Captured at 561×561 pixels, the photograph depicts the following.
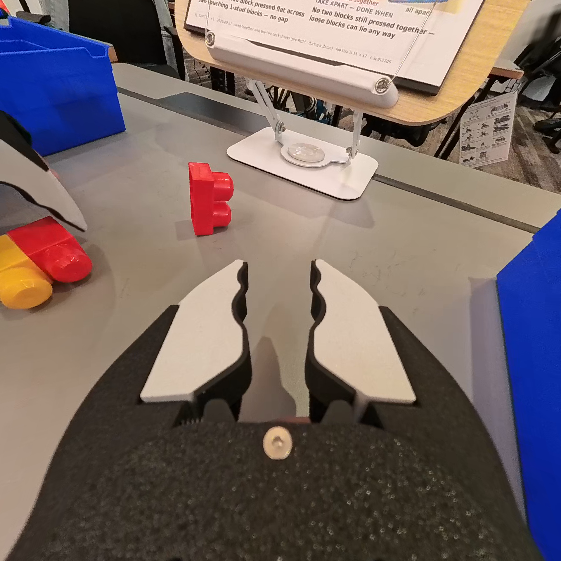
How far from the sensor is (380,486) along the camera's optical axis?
0.143 feet

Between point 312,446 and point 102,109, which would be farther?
point 102,109

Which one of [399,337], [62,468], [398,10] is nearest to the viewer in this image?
[62,468]

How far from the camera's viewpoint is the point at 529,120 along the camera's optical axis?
3.647 m

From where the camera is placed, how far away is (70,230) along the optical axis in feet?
0.785

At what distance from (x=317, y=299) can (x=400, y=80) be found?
0.797 ft

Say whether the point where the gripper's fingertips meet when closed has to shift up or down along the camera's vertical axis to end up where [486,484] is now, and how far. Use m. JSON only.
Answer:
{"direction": "down", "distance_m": 0.050}

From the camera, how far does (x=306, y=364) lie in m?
0.079

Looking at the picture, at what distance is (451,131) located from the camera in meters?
1.652

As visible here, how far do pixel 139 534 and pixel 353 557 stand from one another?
0.112 ft

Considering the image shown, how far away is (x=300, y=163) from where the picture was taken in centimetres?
37.0

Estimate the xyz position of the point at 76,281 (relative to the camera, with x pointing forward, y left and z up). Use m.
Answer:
(0.202, 0.175, -0.001)

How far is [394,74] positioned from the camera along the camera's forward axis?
216 millimetres

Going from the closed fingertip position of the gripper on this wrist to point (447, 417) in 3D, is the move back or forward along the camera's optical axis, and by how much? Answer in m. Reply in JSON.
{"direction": "back", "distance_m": 0.086}

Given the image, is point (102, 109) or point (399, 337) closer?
point (399, 337)

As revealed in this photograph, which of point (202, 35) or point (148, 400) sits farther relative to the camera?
point (202, 35)

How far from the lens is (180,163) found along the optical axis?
34.7cm

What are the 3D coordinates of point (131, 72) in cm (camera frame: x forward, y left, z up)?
(59.7, 37.9, 52.6)

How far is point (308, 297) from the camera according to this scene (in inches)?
8.63

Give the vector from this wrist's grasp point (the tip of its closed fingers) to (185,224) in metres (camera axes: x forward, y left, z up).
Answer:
(0.121, 0.106, 0.054)

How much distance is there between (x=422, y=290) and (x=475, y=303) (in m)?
0.053

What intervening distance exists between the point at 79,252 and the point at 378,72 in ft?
1.016

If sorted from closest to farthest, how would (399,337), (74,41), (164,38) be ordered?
1. (399,337)
2. (74,41)
3. (164,38)

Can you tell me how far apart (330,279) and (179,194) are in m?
0.264

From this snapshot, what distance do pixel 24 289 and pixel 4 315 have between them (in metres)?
0.034

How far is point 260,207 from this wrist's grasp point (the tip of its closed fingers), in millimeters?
178

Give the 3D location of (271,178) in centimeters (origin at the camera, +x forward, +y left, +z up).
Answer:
(34.7, 1.4, 15.1)
